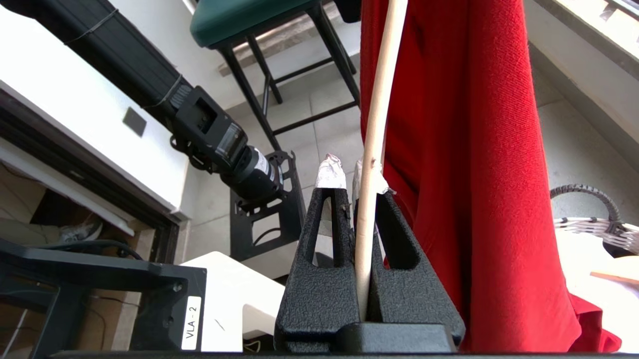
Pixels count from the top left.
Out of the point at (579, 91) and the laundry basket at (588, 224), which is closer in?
laundry basket at (588, 224)
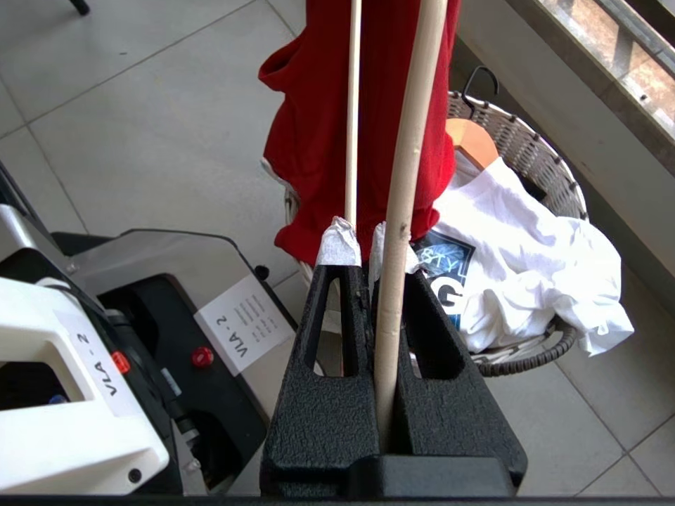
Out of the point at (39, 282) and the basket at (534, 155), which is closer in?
point at (39, 282)
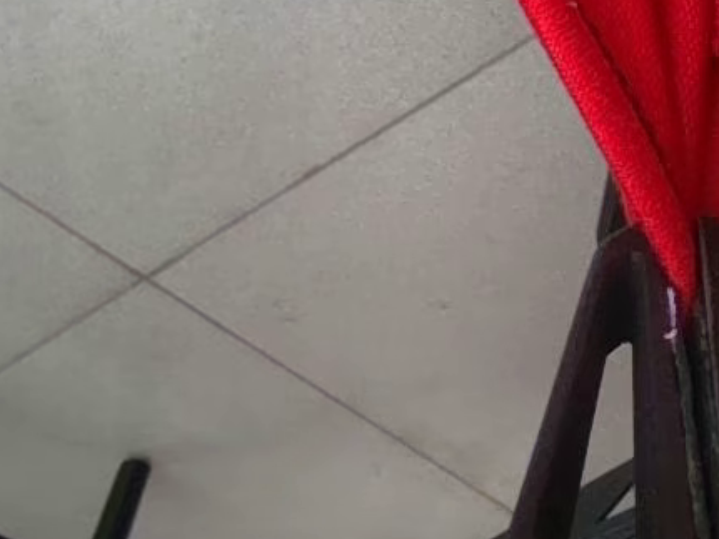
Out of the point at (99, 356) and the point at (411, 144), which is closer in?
point at (411, 144)
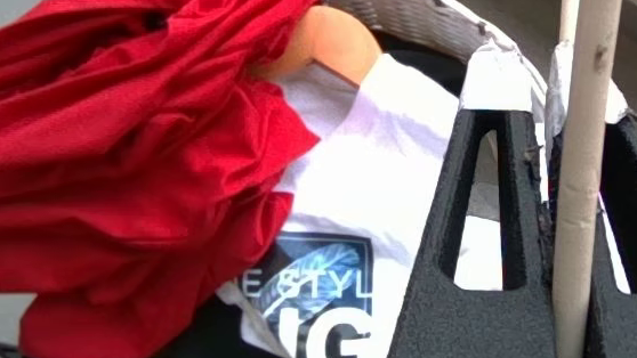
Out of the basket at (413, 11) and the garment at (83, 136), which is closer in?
garment
